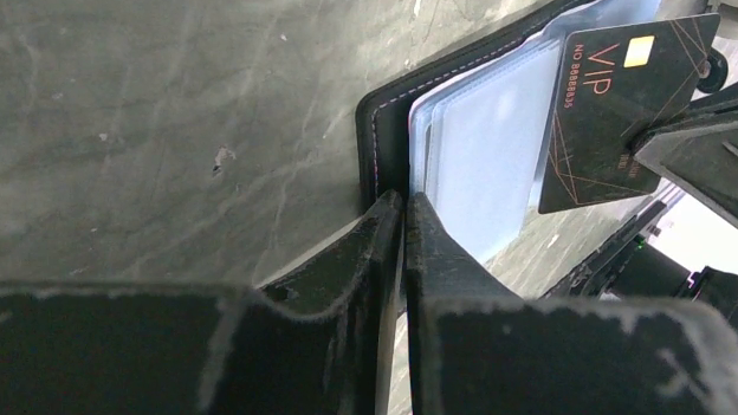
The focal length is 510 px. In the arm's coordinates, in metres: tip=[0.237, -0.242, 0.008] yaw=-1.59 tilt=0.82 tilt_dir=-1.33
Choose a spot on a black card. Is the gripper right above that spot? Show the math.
Black card: pixel (629, 76)
Going straight down, the gripper lands at: (388, 187)
Gap right in the picture ≈ 0.088 m
Gap up in the picture ≈ 0.013 m
Picture right, in the arm's axes = (cos(yaw), sin(yaw)) = (cos(-1.59), sin(-1.59)) = (-0.019, -1.000)
Picture up, in the arm's axes = (-sin(yaw), cos(yaw)) = (1.000, -0.019)
Move = gap right · picture right + gap up · picture up = 0.088 · (-0.019, -1.000) + 0.013 · (1.000, -0.019) = (0.011, -0.088) m
Goal = tip + move = (0.237, -0.242) + (0.011, -0.088) = (0.248, -0.330) m
Length of the move = √(0.011² + (-0.088)²) = 0.089 m
Lined up (within 0.02 m)? 0.089 ≥ 0.02, so no
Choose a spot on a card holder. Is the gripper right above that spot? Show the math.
Card holder: pixel (386, 105)
Going straight down, the gripper lands at: (388, 187)
Gap right in the picture ≈ -0.003 m
Gap up in the picture ≈ 0.034 m
Picture right, in the arm's axes = (cos(yaw), sin(yaw)) = (cos(-1.59), sin(-1.59)) = (-0.019, -1.000)
Picture up, in the arm's axes = (-sin(yaw), cos(yaw)) = (1.000, -0.019)
Move = gap right · picture right + gap up · picture up = -0.003 · (-0.019, -1.000) + 0.034 · (1.000, -0.019) = (0.034, 0.002) m
Goal = tip + move = (0.237, -0.242) + (0.034, 0.002) = (0.271, -0.240) m
Length of the move = √(0.034² + 0.002²) = 0.034 m
Lined up (within 0.02 m)? 0.034 ≥ 0.02, so no
